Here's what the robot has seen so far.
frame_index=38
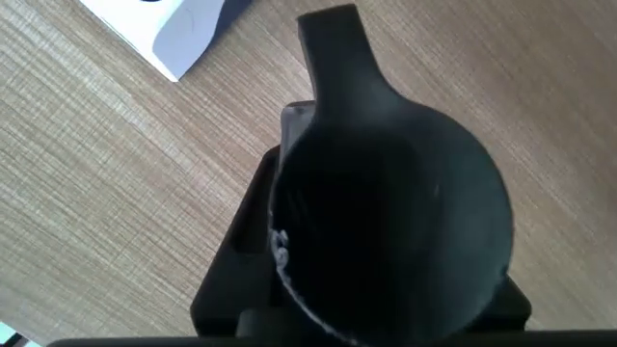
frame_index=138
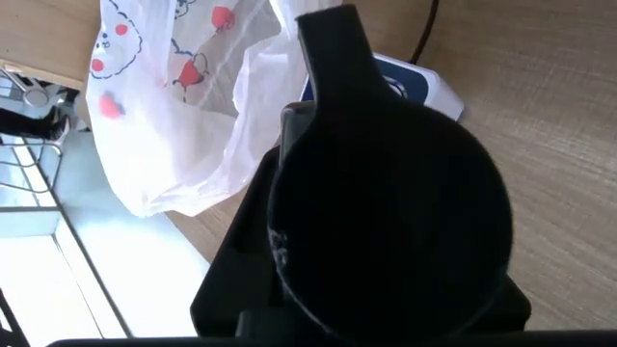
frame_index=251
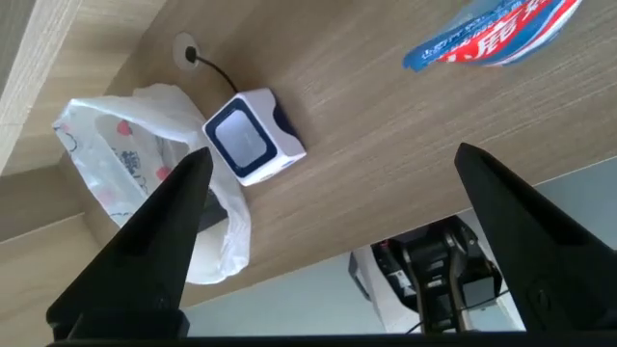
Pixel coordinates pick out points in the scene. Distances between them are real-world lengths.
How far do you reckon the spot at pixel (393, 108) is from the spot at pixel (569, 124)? approx. 6.7 inches
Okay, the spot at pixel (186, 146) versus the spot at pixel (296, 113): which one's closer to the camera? the spot at pixel (296, 113)
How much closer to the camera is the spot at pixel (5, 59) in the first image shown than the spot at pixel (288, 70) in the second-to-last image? 4.5 inches
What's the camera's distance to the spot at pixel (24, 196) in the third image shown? approx. 28.2 inches
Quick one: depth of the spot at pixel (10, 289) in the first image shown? approx. 6.1 inches
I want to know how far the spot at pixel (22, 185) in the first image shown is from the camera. approx. 5.9 inches
